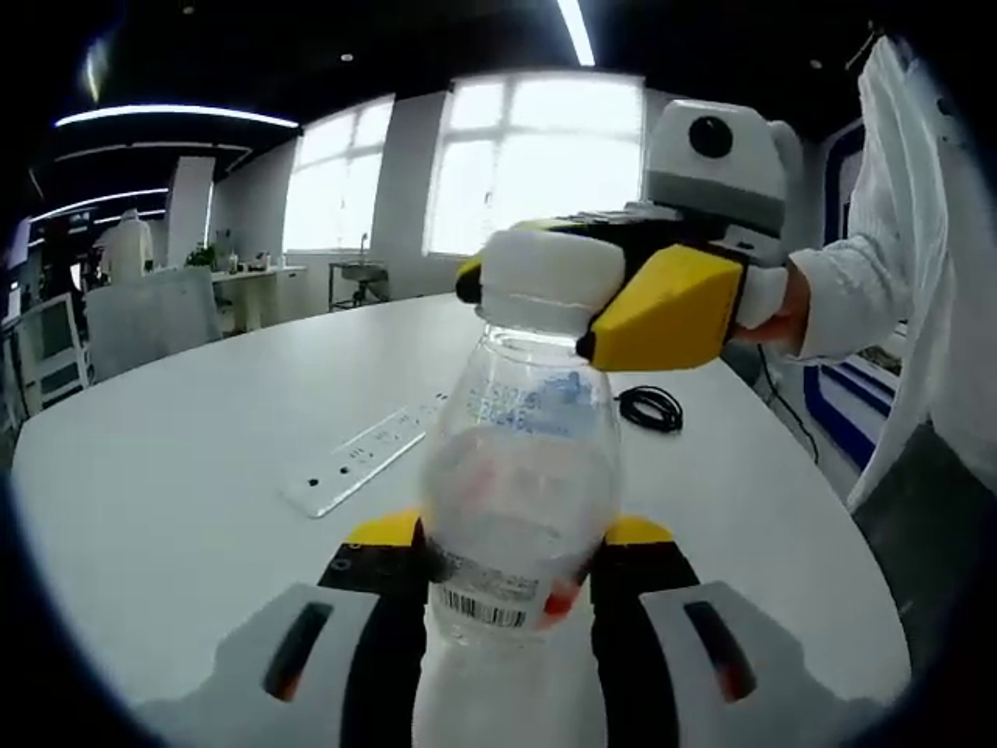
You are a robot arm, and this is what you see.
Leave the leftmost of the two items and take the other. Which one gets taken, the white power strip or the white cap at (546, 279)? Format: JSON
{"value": "the white cap"}

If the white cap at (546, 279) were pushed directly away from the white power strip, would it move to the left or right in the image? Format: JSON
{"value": "right"}

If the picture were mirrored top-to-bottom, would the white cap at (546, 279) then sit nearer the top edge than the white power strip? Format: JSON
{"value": "no"}

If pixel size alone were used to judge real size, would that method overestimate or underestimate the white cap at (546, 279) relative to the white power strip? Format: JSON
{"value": "overestimate"}

